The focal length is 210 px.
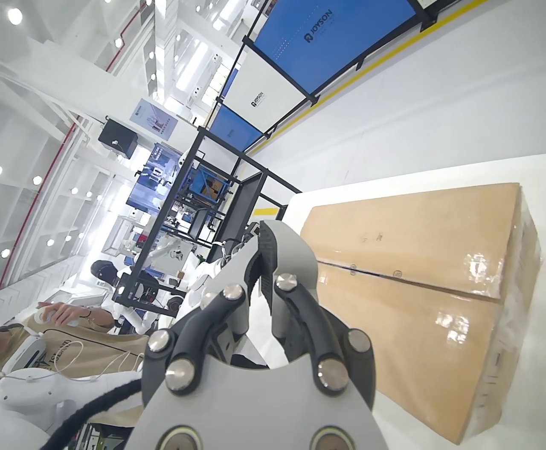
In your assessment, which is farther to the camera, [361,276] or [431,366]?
[361,276]

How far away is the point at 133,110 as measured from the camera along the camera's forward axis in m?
3.216

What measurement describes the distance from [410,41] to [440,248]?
236.9 centimetres

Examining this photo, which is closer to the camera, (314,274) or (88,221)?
(314,274)

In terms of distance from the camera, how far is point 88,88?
2.895 metres

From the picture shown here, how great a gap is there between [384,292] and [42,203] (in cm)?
520.5

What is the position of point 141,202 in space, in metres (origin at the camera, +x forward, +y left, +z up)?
(3.894, 2.377, 0.458)

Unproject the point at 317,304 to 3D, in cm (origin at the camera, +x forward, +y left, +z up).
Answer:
(7.4, -1.9, -2.9)

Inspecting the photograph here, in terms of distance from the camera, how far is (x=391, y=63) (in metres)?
1.658

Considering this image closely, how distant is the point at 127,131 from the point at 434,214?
4.296 m

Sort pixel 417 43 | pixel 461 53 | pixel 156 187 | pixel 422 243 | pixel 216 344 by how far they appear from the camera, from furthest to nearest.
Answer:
pixel 156 187
pixel 417 43
pixel 461 53
pixel 422 243
pixel 216 344

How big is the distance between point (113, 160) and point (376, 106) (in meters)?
4.750

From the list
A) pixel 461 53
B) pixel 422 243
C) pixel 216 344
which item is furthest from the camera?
pixel 461 53

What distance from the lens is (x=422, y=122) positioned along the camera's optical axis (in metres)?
1.149

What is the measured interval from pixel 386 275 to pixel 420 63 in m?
1.973

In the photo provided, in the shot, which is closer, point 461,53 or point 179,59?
point 461,53

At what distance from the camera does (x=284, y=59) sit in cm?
236.5

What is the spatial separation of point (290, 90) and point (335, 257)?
3.135 metres

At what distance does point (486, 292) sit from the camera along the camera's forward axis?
16.8 cm

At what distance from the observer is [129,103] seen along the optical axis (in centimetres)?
317.9

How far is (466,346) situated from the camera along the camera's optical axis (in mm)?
165

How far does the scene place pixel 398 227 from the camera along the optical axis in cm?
26.3

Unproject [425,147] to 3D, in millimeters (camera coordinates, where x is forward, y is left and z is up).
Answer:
(1073, -884, 441)
